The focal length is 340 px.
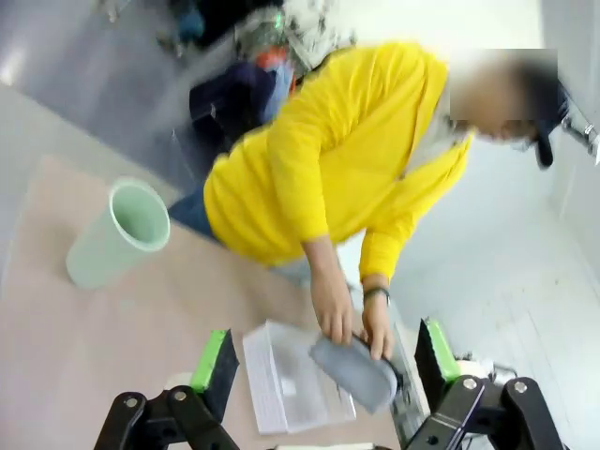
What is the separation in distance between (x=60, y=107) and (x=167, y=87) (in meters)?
1.23

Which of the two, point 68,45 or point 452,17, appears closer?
point 68,45

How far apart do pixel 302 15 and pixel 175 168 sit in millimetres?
3533

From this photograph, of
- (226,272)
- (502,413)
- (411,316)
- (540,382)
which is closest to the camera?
(502,413)

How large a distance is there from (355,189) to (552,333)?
3182 millimetres

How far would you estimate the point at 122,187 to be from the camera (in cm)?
35.2

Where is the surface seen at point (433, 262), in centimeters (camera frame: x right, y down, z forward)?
(150.2, 25.3, 381.9)

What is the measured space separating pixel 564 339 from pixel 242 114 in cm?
358.2

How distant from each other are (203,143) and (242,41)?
2.93 metres

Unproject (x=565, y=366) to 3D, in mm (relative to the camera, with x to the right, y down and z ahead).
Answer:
(2490, 1197, 2426)

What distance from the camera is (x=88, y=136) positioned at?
5.310 feet

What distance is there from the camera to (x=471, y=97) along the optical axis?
59.7 centimetres

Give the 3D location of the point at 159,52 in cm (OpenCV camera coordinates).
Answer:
(-140.9, -181.7, 268.4)

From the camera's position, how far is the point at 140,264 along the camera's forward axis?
1.708ft

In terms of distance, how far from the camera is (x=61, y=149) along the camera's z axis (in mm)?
1410

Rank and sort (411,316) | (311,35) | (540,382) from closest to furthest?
(540,382) < (411,316) < (311,35)

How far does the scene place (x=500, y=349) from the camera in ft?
9.69

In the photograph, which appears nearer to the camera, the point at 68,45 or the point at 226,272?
the point at 226,272

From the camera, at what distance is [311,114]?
63.1 cm

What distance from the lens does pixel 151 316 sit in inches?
19.40

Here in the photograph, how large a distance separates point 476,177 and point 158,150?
9.299 feet

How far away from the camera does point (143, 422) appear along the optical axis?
84mm
